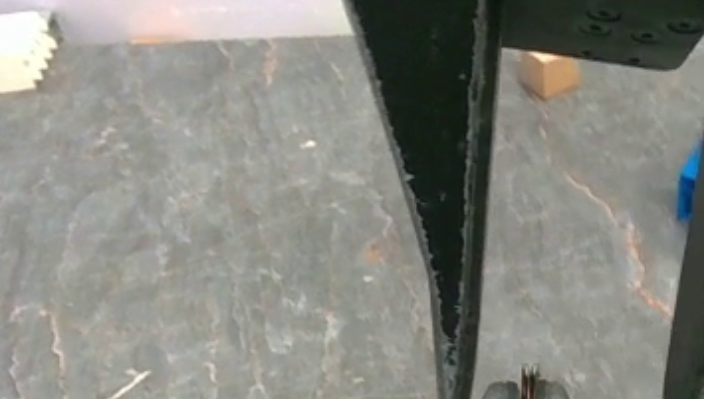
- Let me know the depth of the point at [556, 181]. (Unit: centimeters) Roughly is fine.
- 52 centimeters
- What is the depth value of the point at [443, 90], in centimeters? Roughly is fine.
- 12 centimeters
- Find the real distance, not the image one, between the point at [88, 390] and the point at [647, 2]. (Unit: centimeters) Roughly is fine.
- 39 centimeters
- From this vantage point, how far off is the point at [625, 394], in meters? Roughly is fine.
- 0.39 meters
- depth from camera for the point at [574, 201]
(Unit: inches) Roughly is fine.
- 20 inches
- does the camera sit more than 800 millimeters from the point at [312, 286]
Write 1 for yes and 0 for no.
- 0
